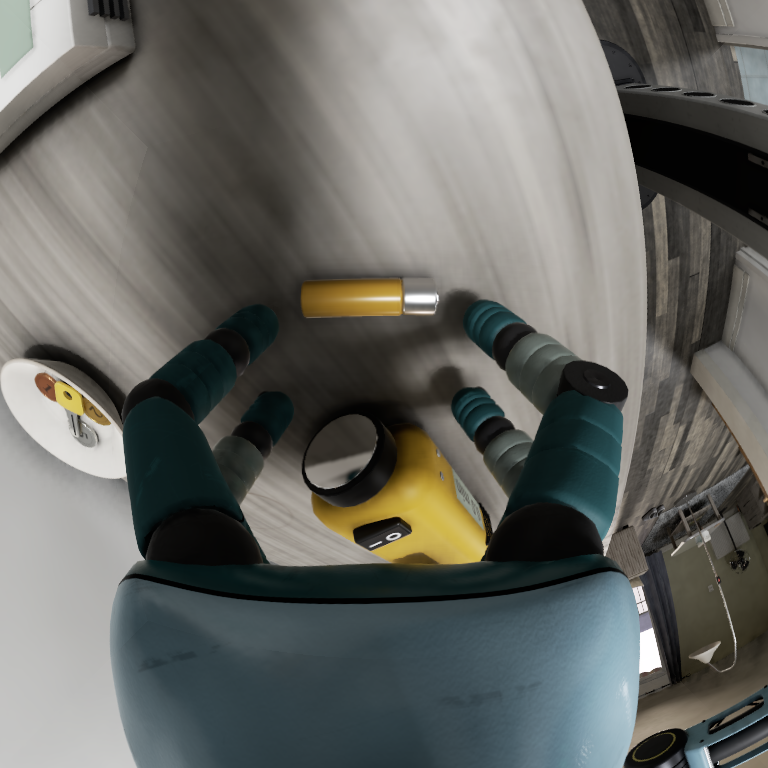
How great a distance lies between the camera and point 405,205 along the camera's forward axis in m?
0.109

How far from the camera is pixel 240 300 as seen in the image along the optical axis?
0.430 ft

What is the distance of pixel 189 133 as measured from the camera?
8.3 cm

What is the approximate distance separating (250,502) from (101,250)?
0.676 feet

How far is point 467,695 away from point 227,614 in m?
0.025

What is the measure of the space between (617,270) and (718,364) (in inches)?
73.31

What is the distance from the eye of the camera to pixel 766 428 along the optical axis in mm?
853

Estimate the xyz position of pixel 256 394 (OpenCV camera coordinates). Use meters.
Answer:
(-0.064, 0.005, 0.168)

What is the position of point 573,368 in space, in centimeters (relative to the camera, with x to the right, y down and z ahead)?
(4.6, -0.4, 7.6)

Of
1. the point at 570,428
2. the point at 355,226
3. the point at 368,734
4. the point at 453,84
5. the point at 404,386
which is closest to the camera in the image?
the point at 368,734

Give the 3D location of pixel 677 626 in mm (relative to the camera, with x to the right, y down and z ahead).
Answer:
(4845, 4003, 3294)

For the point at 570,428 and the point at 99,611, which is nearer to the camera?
the point at 570,428

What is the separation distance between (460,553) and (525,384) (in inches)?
6.27

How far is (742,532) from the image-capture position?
11.199 ft

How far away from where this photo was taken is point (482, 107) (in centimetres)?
8.4

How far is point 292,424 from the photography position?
7.26 inches

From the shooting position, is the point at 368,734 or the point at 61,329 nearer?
the point at 368,734

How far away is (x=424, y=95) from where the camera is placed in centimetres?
8.2

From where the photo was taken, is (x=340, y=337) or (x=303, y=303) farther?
(x=340, y=337)

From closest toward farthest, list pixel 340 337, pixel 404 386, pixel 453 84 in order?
pixel 453 84 < pixel 340 337 < pixel 404 386

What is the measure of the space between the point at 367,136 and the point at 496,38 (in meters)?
0.055

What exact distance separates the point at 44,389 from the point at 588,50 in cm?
31.3

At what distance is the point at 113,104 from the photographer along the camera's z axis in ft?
0.222
